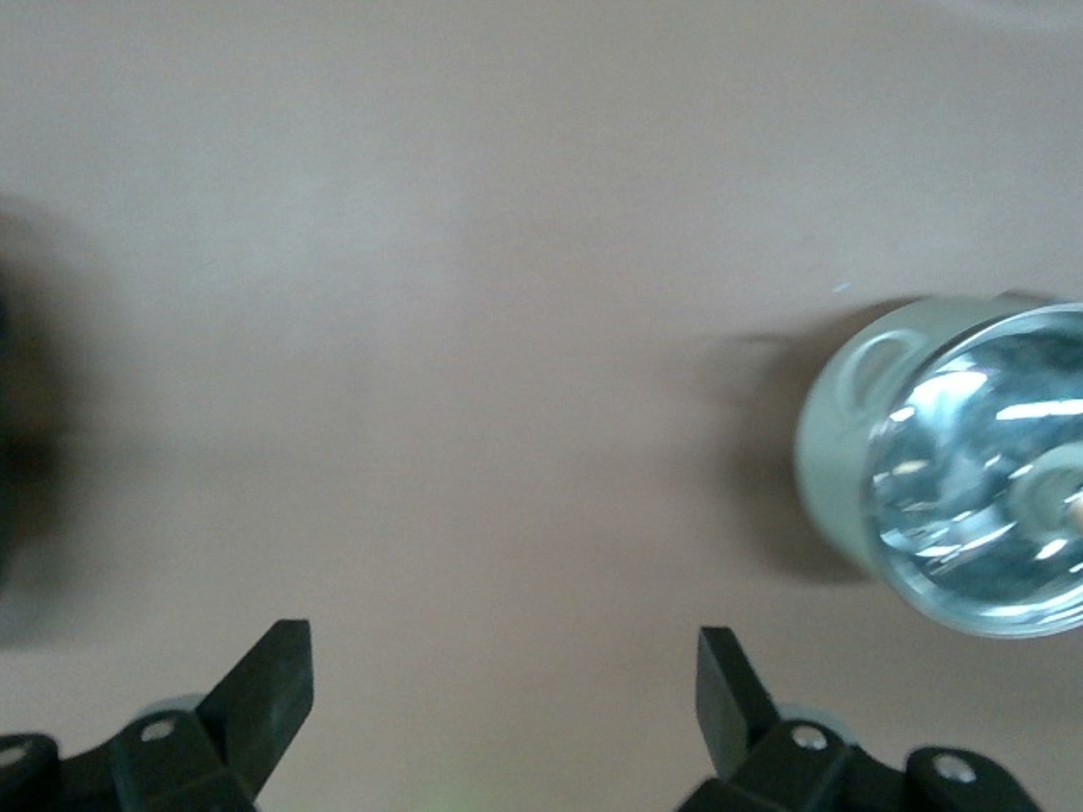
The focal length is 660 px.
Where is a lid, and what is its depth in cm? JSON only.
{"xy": [975, 455], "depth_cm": 53.7}
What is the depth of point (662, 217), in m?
0.550
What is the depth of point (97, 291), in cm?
55.2
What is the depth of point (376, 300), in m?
0.557
